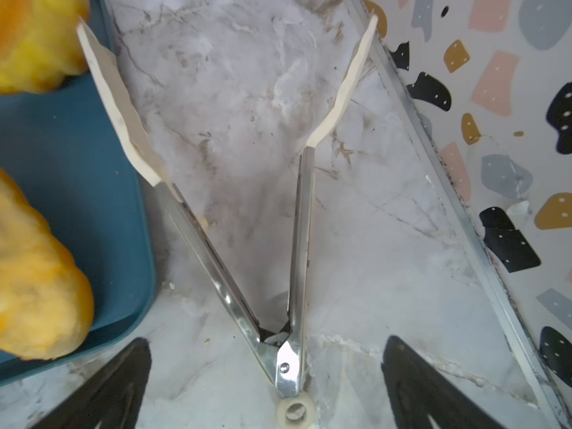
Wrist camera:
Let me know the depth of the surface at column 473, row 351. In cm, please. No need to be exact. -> 18 cm
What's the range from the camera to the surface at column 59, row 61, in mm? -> 136 mm
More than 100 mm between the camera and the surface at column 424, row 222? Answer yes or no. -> yes
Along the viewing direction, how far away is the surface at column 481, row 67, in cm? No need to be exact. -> 21 cm
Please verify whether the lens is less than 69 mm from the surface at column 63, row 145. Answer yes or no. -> no
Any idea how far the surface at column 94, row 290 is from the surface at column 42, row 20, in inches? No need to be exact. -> 6 in
